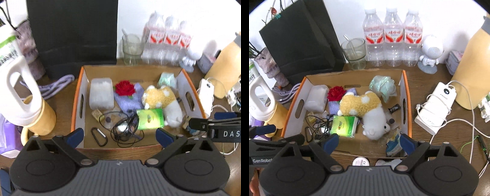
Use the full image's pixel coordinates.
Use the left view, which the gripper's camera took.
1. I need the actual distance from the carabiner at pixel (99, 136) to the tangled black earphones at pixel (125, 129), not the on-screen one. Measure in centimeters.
6.6 cm.
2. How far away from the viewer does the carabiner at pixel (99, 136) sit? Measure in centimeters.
26.6 cm.
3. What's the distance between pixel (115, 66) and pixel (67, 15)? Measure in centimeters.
20.1 cm.
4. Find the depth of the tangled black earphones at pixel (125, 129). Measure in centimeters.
26.9 cm.
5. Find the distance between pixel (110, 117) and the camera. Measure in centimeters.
29.6 cm.
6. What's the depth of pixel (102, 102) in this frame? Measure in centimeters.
28.4 cm.
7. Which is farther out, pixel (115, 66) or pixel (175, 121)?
Pixel (115, 66).
